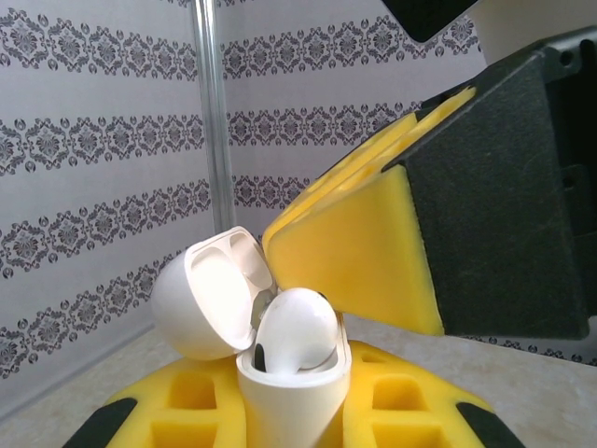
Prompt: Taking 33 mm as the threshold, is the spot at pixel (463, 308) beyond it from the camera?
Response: yes

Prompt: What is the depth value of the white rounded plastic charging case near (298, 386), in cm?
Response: 5.9 cm

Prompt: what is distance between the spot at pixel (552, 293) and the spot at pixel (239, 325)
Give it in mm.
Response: 63 mm

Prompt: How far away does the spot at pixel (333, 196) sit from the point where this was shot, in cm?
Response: 8.4 cm

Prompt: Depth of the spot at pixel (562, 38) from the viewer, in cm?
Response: 7.6 cm

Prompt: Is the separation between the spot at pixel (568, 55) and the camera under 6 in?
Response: yes

